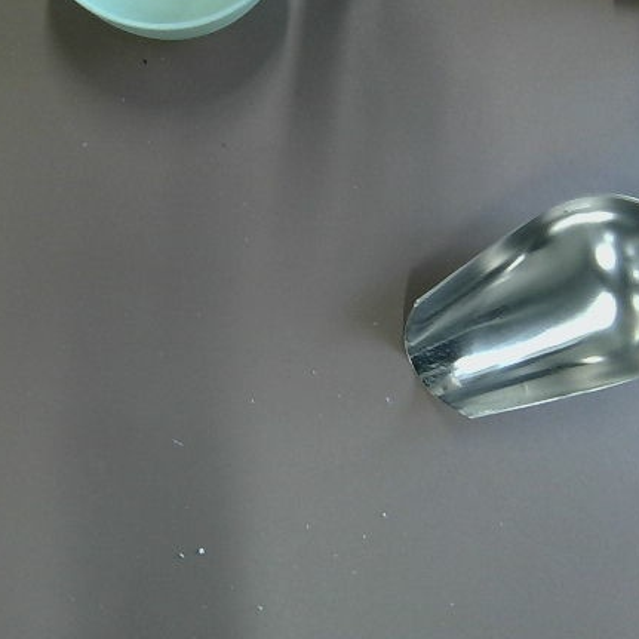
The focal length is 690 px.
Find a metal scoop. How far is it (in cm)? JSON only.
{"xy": [573, 306], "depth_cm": 35.6}
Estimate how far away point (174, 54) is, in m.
0.387
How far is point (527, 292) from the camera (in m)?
0.359
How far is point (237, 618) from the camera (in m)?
0.375
